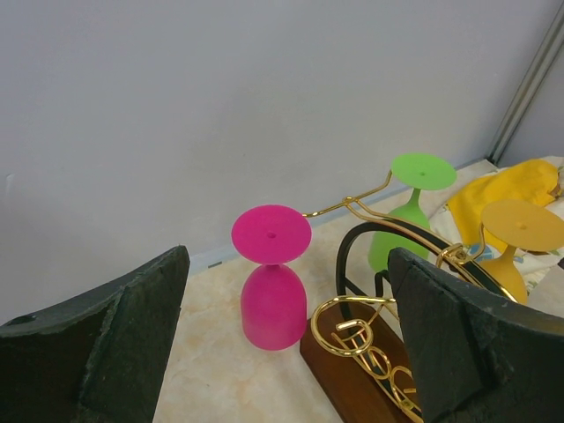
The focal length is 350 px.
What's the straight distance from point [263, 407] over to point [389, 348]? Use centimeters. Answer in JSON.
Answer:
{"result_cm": 19.6}
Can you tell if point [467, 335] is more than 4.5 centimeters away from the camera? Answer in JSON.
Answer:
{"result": true}
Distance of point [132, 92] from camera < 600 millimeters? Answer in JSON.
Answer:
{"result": true}
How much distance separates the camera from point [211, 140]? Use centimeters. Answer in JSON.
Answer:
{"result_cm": 48.8}
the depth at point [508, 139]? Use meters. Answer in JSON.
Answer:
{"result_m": 0.827}
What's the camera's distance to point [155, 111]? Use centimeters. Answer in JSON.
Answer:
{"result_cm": 42.5}
